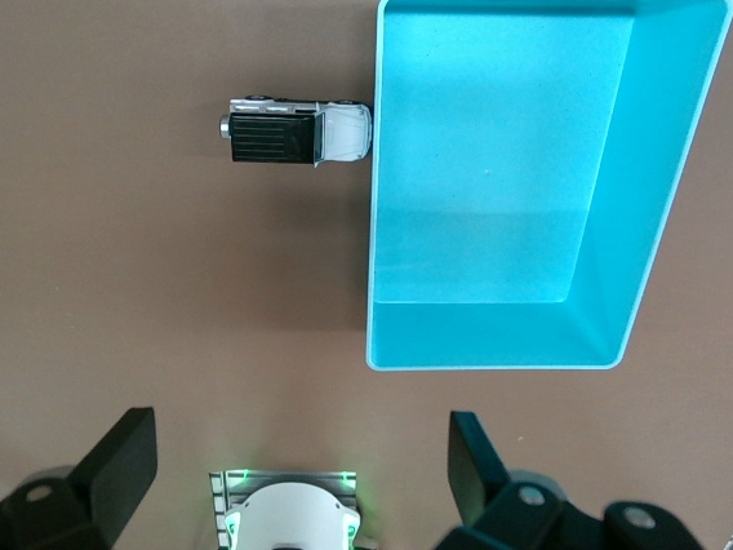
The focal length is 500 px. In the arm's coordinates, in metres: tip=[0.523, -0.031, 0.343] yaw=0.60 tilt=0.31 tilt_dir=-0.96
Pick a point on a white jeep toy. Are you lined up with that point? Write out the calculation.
White jeep toy: pixel (300, 132)
Spot straight below the gripper: (322, 157)
Offset right in the image: about -0.017 m
Offset up in the image: about 0.034 m
Image right, in the arm's axes = (cos(yaw), sin(yaw)) = (cos(0.60), sin(0.60)) = (0.825, 0.565)
Image up, in the arm's axes = (-sin(yaw), cos(yaw)) = (-0.565, 0.825)
Move = offset right * image right + offset up * image up = -0.017 * (0.825, 0.565) + 0.034 * (-0.565, 0.825) = (-0.033, 0.018) m
Goal = tip + move = (0.523, -0.031) + (-0.033, 0.018) = (0.490, -0.013) m
Length of the move = sqrt((-0.033)^2 + 0.018^2) = 0.038 m
Lined up (within 0.02 m)? 0.038 >= 0.02, so no
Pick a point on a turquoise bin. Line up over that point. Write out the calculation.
Turquoise bin: pixel (649, 189)
Spot straight below the gripper: (322, 157)
Offset right in the image: about 0.274 m
Offset up in the image: about -0.010 m
Image right, in the arm's axes = (cos(yaw), sin(yaw)) = (cos(0.60), sin(0.60)) = (0.825, 0.565)
Image up, in the arm's axes = (-sin(yaw), cos(yaw)) = (-0.565, 0.825)
Move = offset right * image right + offset up * image up = 0.274 * (0.825, 0.565) + (-0.010) * (-0.565, 0.825) = (0.232, 0.147) m
Goal = tip + move = (0.523, -0.031) + (0.232, 0.147) = (0.755, 0.116) m
Length of the move = sqrt(0.232^2 + 0.147^2) = 0.275 m
Already lined up (within 0.02 m)? 0.275 >= 0.02, so no
